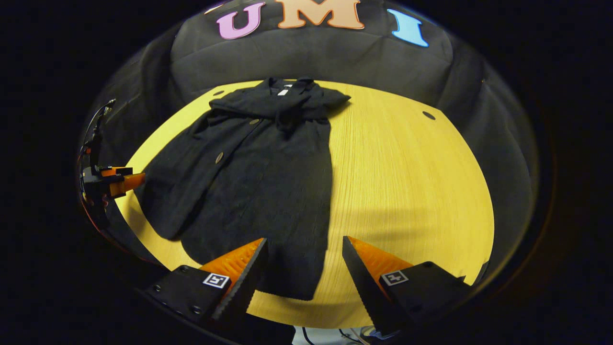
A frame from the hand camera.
Operator: I want to know how far the table at column 407, row 191 is from the camera. I need it in cm. Number only.
Robot: 20.7
Operator: I want to know how far the spot at column 309, row 182 is from the camera. I need it in cm. Number only.
Robot: 21.2
Operator: I want to know how far the spot at column 370, row 166 is from the camera. I need it in cm. Number only.
Robot: 23.5
Operator: I want to know how far the garment at column 258, row 181 is from the camera. I need it in cm. Number only.
Robot: 21.4
Operator: I want to know how far the spot at column 355, row 261 is from the camera. I need it in cm. Number only.
Robot: 10.5
Operator: I want to know how far the spot at column 362, row 177 is from the camera. I need it in cm. Number only.
Robot: 22.3
Operator: Is it the spot at column 225, row 256 or the spot at column 381, row 183 that's closer to the camera?
Robot: spot at column 225, row 256
Operator: I want to know how far the spot at column 317, row 78 is from the camera. I need it in cm. Number only.
Robot: 57.0
